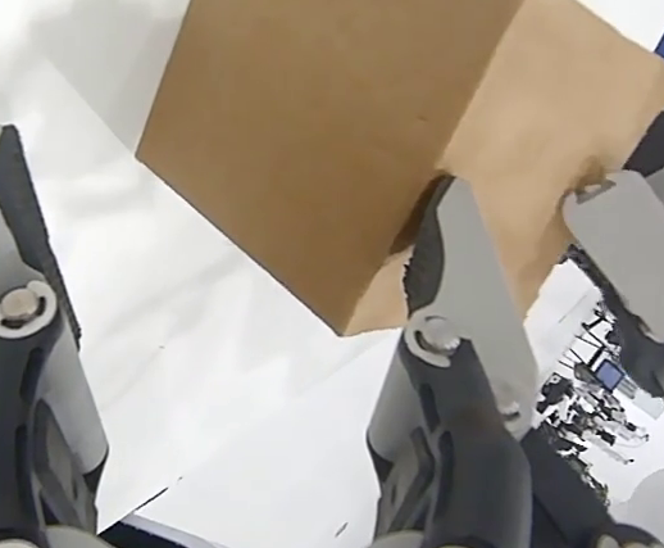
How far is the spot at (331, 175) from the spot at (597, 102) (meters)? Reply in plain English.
The actual distance between the spot at (331, 175) and the spot at (597, 102) is close to 0.071 m.
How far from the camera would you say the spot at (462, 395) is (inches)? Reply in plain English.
The z-distance from the camera to the spot at (462, 395) is 3.4 in.
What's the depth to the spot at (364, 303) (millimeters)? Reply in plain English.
From the lens, the spot at (364, 303) is about 143 mm away.
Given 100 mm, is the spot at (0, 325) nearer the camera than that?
Yes.
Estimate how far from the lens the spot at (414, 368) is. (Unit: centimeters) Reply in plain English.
Seen from the camera, the spot at (414, 368) lies at a depth of 8.8 cm.
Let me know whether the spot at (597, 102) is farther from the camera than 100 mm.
Yes.
